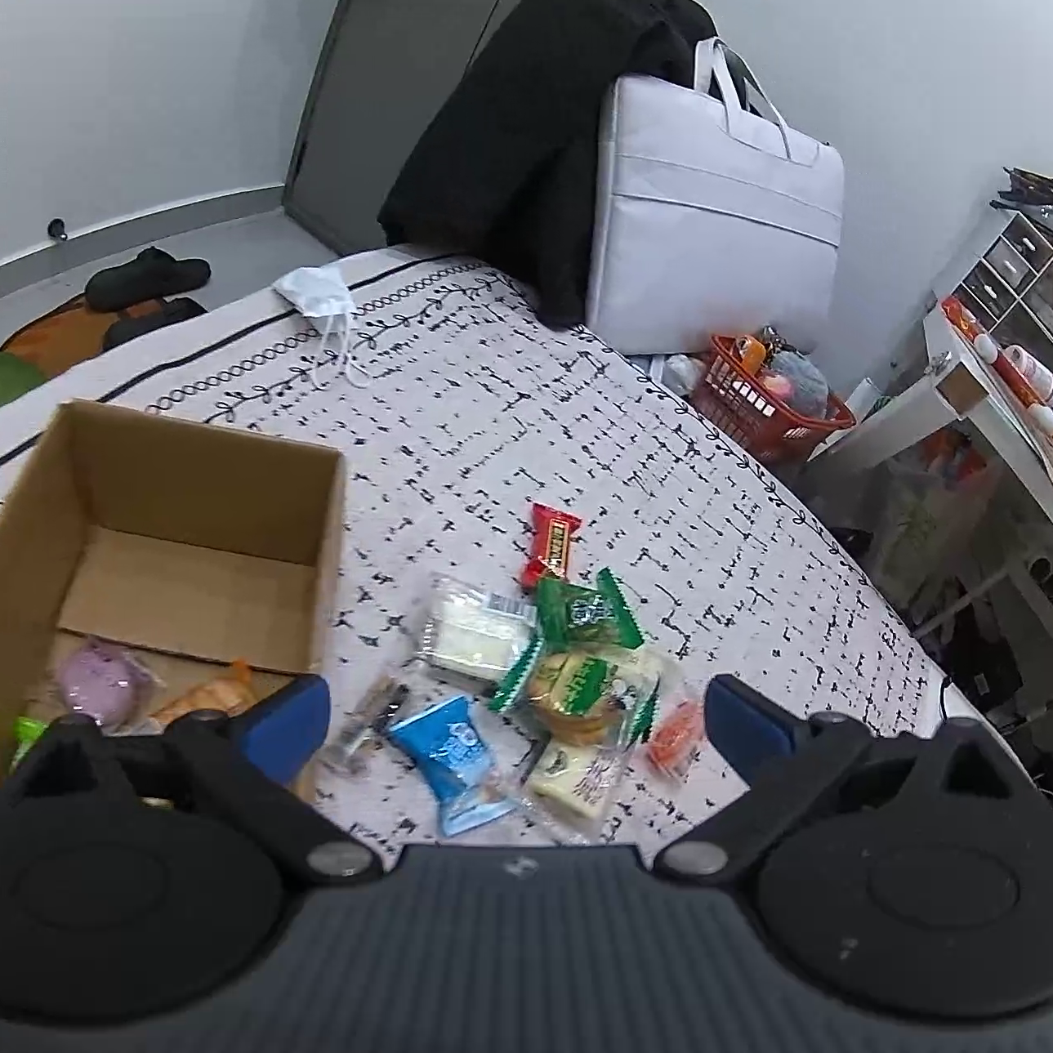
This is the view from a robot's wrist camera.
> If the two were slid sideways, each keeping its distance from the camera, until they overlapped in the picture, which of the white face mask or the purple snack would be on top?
the purple snack
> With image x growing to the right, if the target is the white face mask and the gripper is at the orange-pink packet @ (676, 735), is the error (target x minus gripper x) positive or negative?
negative
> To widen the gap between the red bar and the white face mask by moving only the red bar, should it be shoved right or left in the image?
right
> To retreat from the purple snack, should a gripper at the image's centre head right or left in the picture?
right
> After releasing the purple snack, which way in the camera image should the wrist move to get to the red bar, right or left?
right
